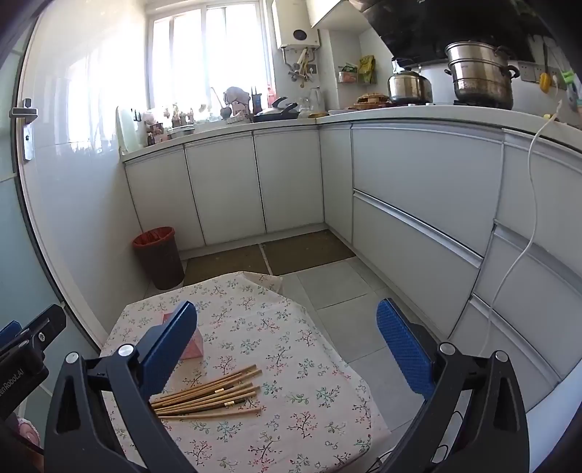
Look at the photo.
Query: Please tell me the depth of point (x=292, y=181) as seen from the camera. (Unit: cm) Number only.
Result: 136.5
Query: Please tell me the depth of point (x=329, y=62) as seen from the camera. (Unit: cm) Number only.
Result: 131.9
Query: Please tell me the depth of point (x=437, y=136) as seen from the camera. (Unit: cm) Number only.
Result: 48.5
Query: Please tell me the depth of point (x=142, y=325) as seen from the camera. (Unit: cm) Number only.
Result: 55.2
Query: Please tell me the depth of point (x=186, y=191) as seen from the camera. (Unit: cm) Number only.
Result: 121.9
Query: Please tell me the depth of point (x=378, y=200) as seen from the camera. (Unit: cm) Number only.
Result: 87.7
